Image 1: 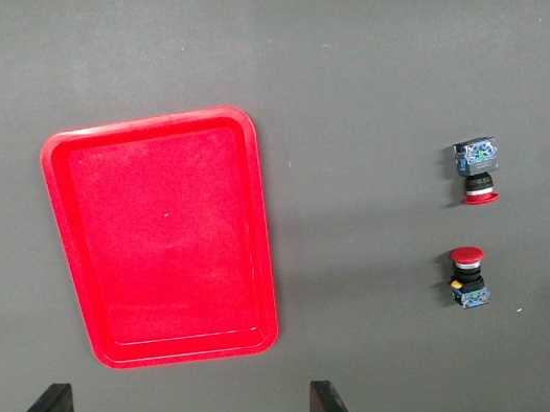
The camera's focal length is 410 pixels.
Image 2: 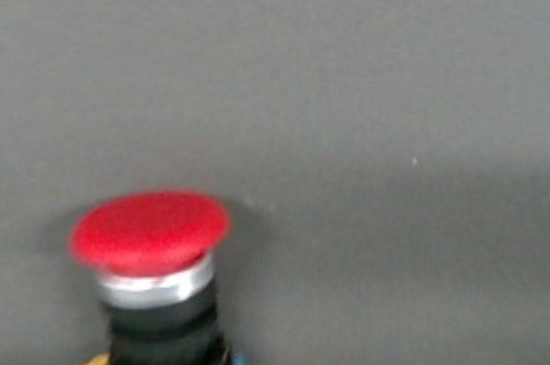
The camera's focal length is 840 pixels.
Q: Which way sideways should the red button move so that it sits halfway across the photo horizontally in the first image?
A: left
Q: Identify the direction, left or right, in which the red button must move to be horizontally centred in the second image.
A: right
